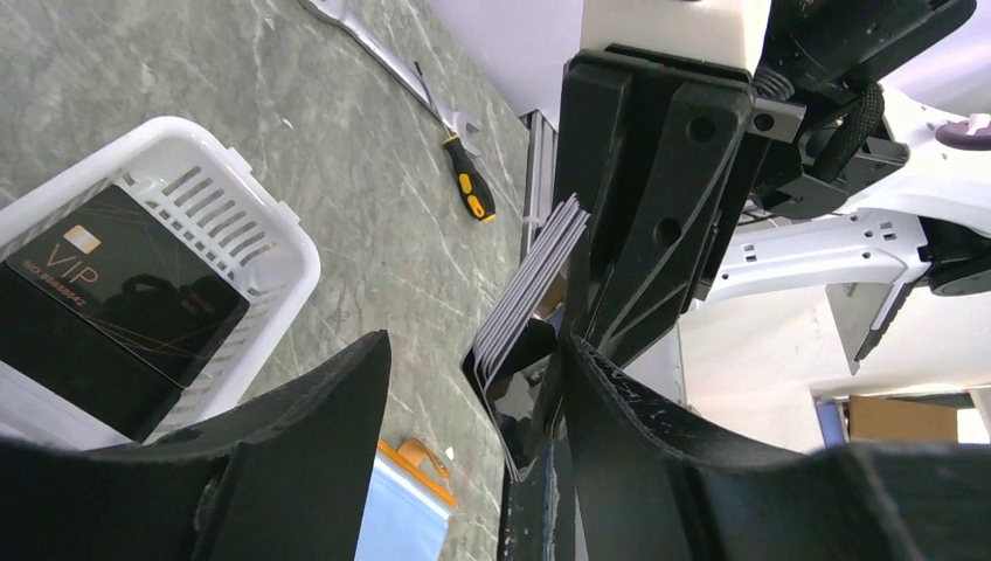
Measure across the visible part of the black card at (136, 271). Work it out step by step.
Real size ≈ 5.7 cm
Edges: (95, 326), (168, 231)
Size in the image = sqrt((168 - 95)^2 + (326 - 231)^2) = 120 px
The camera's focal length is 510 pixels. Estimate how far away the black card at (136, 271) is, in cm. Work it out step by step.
Depth = focal length * real size / size in the image = 510 * 5.7 / 120 = 24.2 cm
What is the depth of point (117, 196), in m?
0.234
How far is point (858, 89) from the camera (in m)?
0.220
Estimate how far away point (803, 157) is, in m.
0.244
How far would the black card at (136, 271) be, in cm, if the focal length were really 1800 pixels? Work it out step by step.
Depth = focal length * real size / size in the image = 1800 * 5.7 / 120 = 85.5 cm
